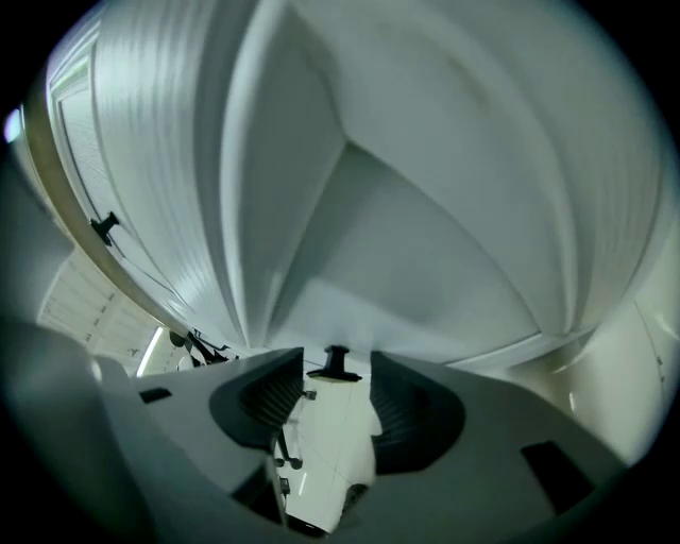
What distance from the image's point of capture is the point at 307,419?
2.421ft

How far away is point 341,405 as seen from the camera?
1.890ft

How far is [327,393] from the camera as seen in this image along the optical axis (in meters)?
0.698

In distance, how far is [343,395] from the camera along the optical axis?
1.955 ft
